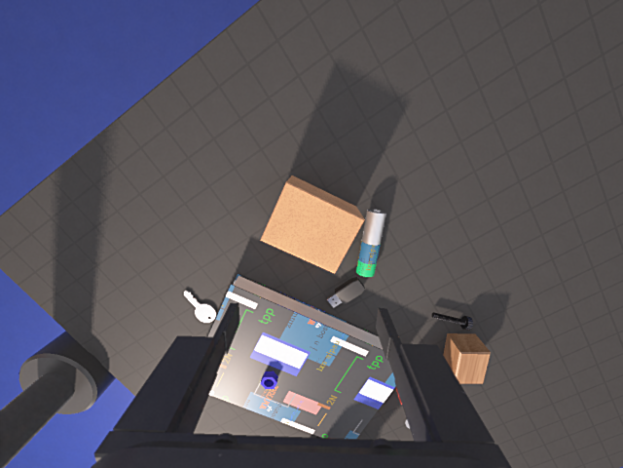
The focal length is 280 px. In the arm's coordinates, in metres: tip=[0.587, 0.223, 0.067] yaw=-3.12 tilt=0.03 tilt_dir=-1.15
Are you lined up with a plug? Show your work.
Plug: pixel (347, 292)
Where the gripper would land: (312, 241)
Error right in the picture ≈ 0.038 m
Error up in the picture ≈ -0.069 m
Picture right, in the arm's axes = (cos(yaw), sin(yaw)) = (cos(-3.12), sin(-3.12)) = (-1.000, -0.022)
Picture up, in the arm's axes = (-sin(yaw), cos(yaw)) = (0.022, -1.000)
Move = error right · picture right + error up · picture up = 0.038 · (-1.000, -0.022) + (-0.069) · (0.022, -1.000) = (-0.040, 0.068) m
Target = tip + move = (0.587, 0.223) + (-0.040, 0.068) = (0.547, 0.291) m
Length of the move = √((-0.040)² + 0.068²) = 0.079 m
Lined up (within 0.02 m)? 0.079 ≥ 0.02, so no
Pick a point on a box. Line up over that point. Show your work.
Box: pixel (312, 224)
Where the gripper would land: (312, 241)
Error right in the picture ≈ 0.000 m
Error up in the picture ≈ 0.014 m
Picture right, in the arm's axes = (cos(yaw), sin(yaw)) = (cos(-3.12), sin(-3.12)) = (-1.000, -0.022)
Picture up, in the arm's axes = (-sin(yaw), cos(yaw)) = (0.022, -1.000)
Move = error right · picture right + error up · picture up = 0.000 · (-1.000, -0.022) + 0.014 · (0.022, -1.000) = (0.000, -0.014) m
Target = tip + move = (0.587, 0.223) + (0.000, -0.014) = (0.587, 0.209) m
Length of the move = √(0.000² + (-0.014)²) = 0.014 m
Lined up already (within 0.02 m)? 0.014 < 0.02, so yes
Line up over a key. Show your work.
Key: pixel (201, 308)
Where the gripper would land: (312, 241)
Error right in the picture ≈ -0.120 m
Error up in the picture ≈ -0.099 m
Picture right, in the arm's axes = (cos(yaw), sin(yaw)) = (cos(-3.12), sin(-3.12)) = (-1.000, -0.022)
Picture up, in the arm's axes = (-sin(yaw), cos(yaw)) = (0.022, -1.000)
Move = error right · picture right + error up · picture up = -0.120 · (-1.000, -0.022) + (-0.099) · (0.022, -1.000) = (0.118, 0.102) m
Target = tip + move = (0.587, 0.223) + (0.118, 0.102) = (0.705, 0.325) m
Length of the move = √(0.118² + 0.102²) = 0.156 m
Lined up already (within 0.02 m)? 0.156 ≥ 0.02, so no
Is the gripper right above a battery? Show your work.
Battery: pixel (371, 242)
Where the gripper would land: (312, 241)
Error right in the picture ≈ 0.056 m
Error up in the picture ≈ -0.010 m
Picture right, in the arm's axes = (cos(yaw), sin(yaw)) = (cos(-3.12), sin(-3.12)) = (-1.000, -0.022)
Picture up, in the arm's axes = (-sin(yaw), cos(yaw)) = (0.022, -1.000)
Move = error right · picture right + error up · picture up = 0.056 · (-1.000, -0.022) + (-0.010) · (0.022, -1.000) = (-0.056, 0.009) m
Target = tip + move = (0.587, 0.223) + (-0.056, 0.009) = (0.531, 0.232) m
Length of the move = √((-0.056)² + 0.009²) = 0.057 m
Lined up (within 0.02 m)? 0.057 ≥ 0.02, so no
